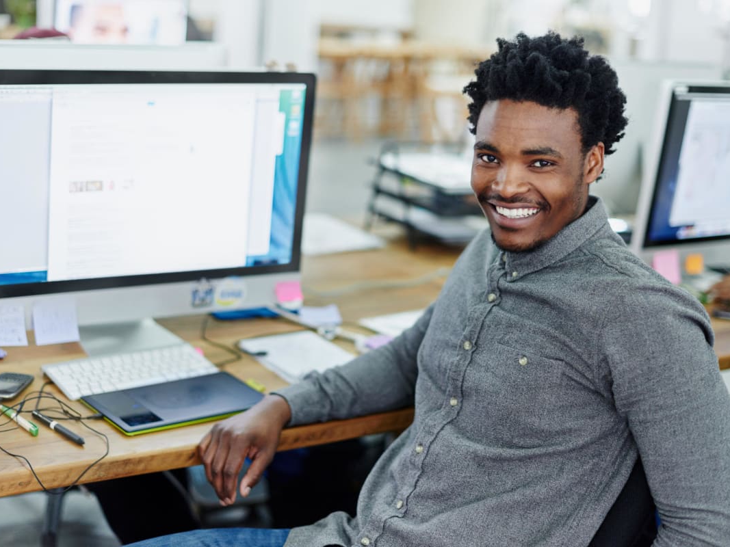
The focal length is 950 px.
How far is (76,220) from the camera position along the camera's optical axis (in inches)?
62.0

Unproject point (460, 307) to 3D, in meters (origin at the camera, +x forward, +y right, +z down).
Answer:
(1.38, 0.14, 0.05)

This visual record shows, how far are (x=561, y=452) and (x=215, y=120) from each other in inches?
32.5

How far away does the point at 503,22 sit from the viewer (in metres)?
10.3

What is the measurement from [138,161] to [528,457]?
816 mm

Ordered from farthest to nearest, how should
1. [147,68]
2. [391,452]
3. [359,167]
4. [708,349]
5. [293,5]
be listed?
1. [359,167]
2. [293,5]
3. [147,68]
4. [391,452]
5. [708,349]

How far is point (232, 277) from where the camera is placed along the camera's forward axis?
1763mm

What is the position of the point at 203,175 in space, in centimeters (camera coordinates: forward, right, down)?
(166, -28, -17)

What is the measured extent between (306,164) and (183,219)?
0.83 ft

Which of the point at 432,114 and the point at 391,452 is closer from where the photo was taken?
the point at 391,452

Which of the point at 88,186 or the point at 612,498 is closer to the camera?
the point at 612,498

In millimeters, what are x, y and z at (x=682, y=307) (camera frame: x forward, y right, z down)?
(1146, 386, 41)

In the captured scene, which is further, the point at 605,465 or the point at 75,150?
the point at 75,150

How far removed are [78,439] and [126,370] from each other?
9.9 inches

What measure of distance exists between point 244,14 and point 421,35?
298 inches

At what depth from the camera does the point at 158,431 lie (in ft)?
4.54

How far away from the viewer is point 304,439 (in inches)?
58.1

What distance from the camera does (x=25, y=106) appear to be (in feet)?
4.83

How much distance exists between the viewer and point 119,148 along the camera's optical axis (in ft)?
5.15

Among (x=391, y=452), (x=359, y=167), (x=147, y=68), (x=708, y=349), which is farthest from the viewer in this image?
(x=359, y=167)

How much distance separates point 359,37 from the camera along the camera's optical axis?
1021cm

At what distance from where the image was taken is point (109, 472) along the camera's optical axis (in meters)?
1.29

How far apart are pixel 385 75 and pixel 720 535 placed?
8.20 metres
